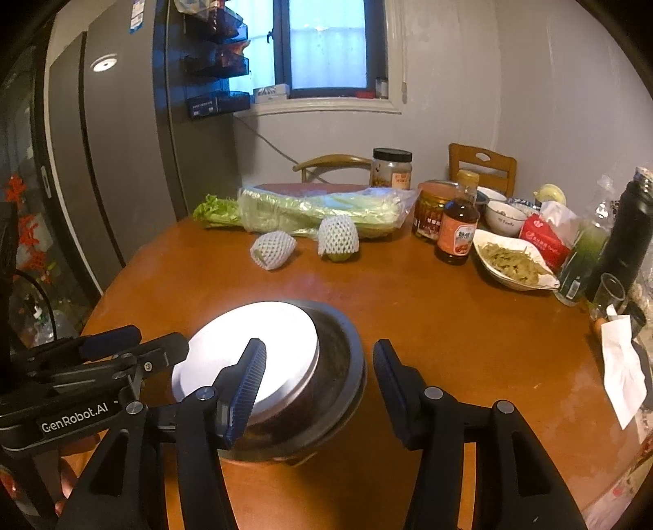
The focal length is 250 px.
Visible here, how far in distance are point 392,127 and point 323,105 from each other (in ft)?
1.264

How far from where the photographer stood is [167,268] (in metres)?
0.385

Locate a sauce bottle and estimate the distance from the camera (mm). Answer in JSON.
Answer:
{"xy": [457, 228], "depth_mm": 339}

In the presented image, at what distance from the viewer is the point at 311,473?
0.156m

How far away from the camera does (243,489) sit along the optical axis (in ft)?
0.461

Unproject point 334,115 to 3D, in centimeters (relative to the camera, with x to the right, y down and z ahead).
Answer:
(6.5, -87.2, 113.3)

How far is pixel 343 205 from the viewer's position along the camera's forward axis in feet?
1.296

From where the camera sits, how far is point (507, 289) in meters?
0.326

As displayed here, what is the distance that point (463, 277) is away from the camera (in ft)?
1.156

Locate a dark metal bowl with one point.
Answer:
(343,359)

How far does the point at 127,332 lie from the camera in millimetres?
154

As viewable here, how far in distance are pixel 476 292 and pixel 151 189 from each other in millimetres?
1034

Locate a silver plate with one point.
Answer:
(275, 333)

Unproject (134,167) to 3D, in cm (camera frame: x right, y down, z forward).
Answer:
(-71.0, -42.3, 68.7)

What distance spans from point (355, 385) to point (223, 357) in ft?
0.279

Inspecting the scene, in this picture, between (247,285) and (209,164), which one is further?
(209,164)

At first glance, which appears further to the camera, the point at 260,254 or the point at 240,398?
the point at 260,254

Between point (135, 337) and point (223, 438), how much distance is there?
0.158m

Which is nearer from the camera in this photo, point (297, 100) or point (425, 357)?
point (425, 357)

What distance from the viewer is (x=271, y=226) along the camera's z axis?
437mm

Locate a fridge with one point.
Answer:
[102, 163]
